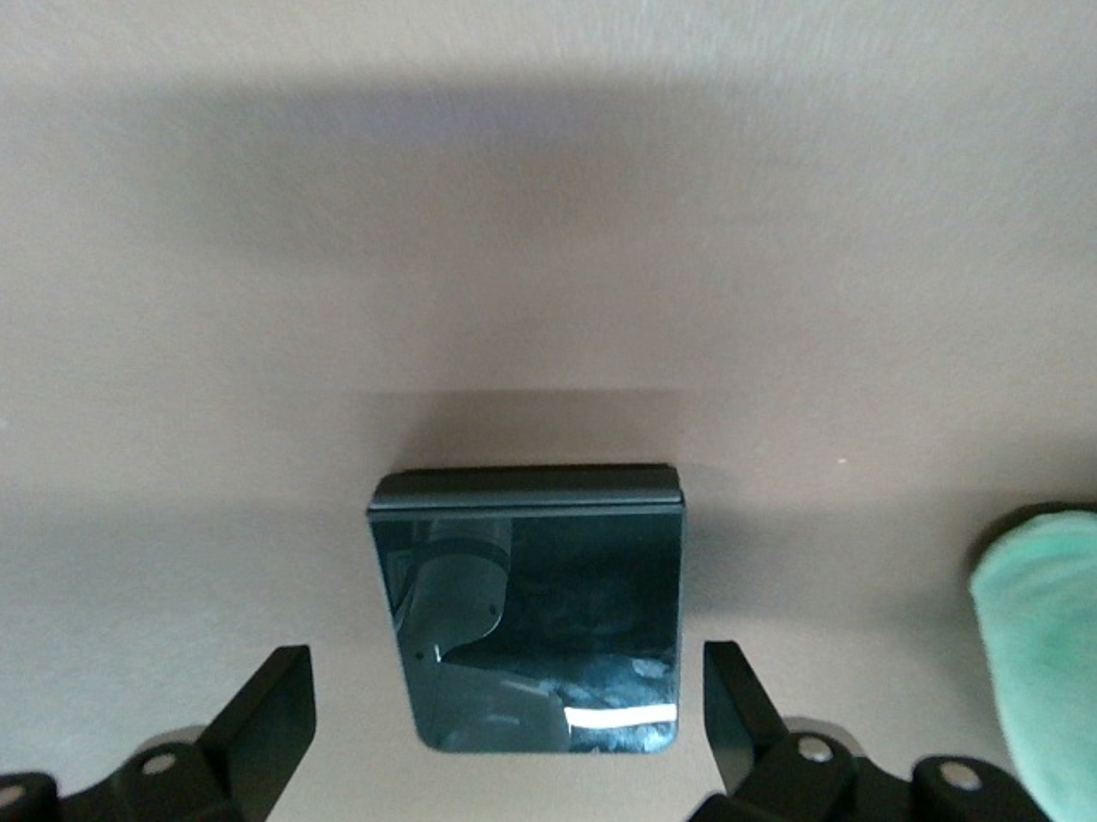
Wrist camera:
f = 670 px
**Question:** distance camera the black glossy phone
Options: 15.4 centimeters | 27.2 centimeters | 48.2 centimeters | 85.3 centimeters
**Answer:** 15.4 centimeters

**Question:** need width of the black glossy phone
Options: 6.8 centimeters | 22.1 centimeters | 12.3 centimeters
**Answer:** 6.8 centimeters

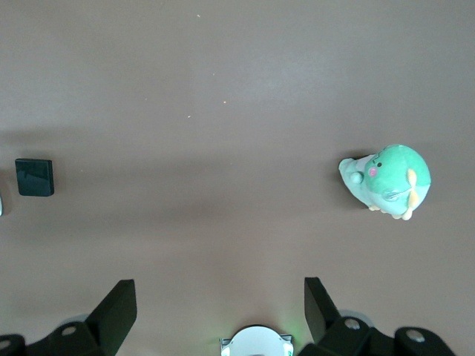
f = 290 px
**Question:** distance camera the phone
Options: 103.1 centimeters | 167.2 centimeters | 63.6 centimeters | 271.2 centimeters
**Answer:** 63.6 centimeters

**Question:** need width of the phone
Options: 7.6 centimeters | 32.2 centimeters | 66.2 centimeters | 15.7 centimeters
**Answer:** 7.6 centimeters

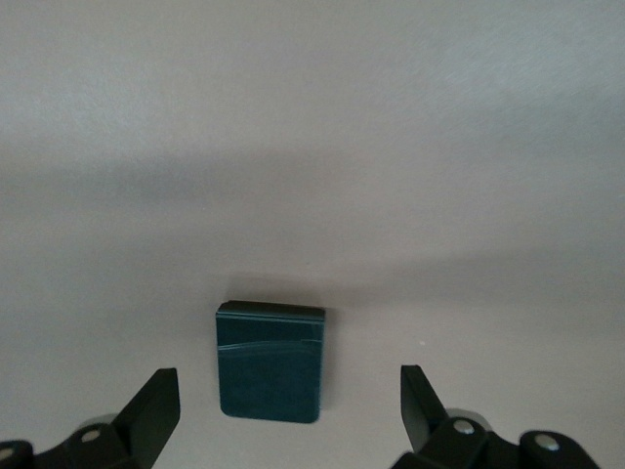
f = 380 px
**Question:** distance camera the small black phone
Options: 24.5 centimeters | 49.6 centimeters
**Answer:** 24.5 centimeters

**Question:** need width of the small black phone
Options: 11.2 centimeters | 18.5 centimeters | 30.7 centimeters | 6.8 centimeters
**Answer:** 6.8 centimeters

